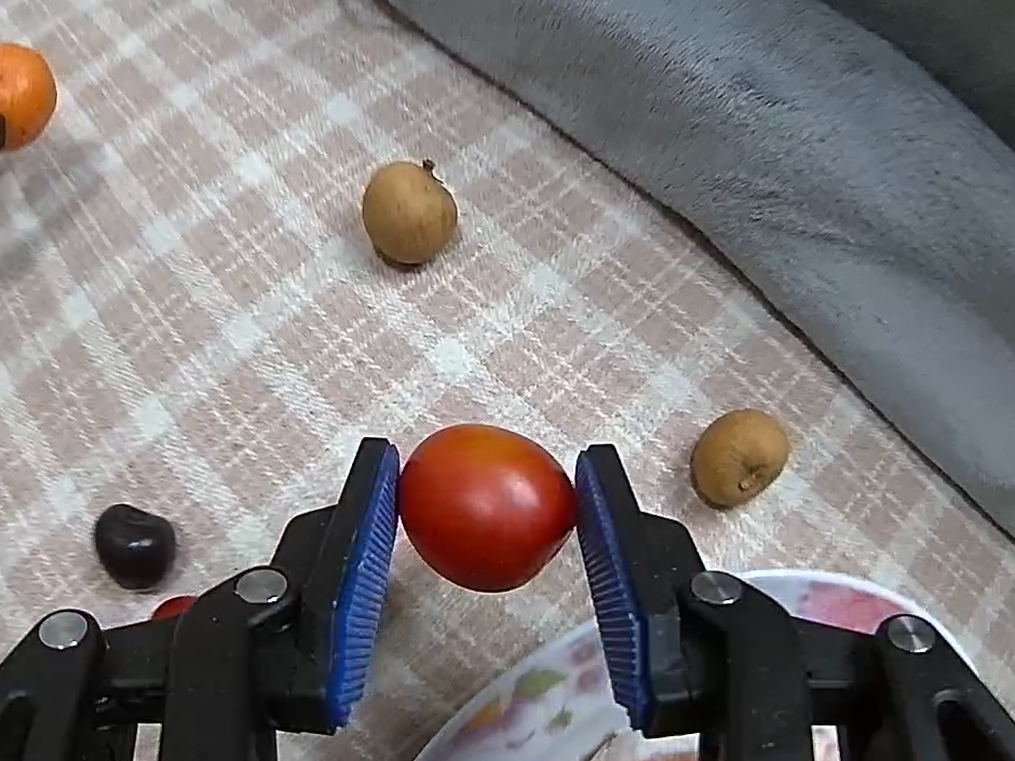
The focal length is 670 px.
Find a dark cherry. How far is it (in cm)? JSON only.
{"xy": [132, 543], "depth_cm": 14.8}
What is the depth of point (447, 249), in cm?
20.7
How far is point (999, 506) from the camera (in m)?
0.165
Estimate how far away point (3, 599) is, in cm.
14.8
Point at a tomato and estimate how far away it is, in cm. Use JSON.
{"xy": [486, 505], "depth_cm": 10.8}
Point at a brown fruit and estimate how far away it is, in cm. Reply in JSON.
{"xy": [736, 471], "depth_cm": 16.2}
